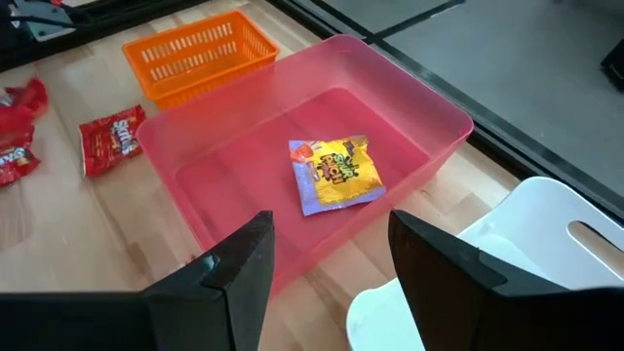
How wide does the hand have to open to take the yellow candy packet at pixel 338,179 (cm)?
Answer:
Probably around 7.8 cm.
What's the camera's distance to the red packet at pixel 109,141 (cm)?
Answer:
About 34.3 cm from the camera.
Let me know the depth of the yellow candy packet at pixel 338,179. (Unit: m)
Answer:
Depth: 0.311 m.
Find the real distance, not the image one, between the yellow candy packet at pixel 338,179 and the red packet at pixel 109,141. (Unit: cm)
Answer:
25.2 cm
